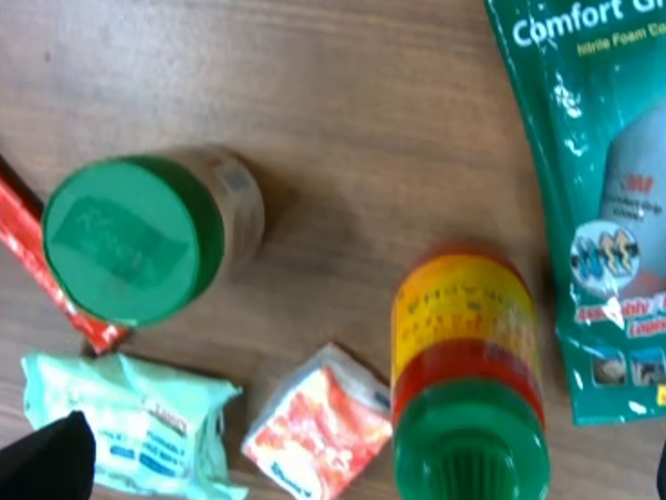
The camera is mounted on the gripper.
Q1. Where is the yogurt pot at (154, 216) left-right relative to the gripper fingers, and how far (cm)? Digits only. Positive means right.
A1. -8.4

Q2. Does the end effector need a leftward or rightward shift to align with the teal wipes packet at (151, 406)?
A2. left

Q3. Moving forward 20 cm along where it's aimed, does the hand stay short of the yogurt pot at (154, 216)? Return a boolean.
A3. false

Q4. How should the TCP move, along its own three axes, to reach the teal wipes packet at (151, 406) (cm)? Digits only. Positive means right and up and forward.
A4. [-11.8, -13.7, 16.6]

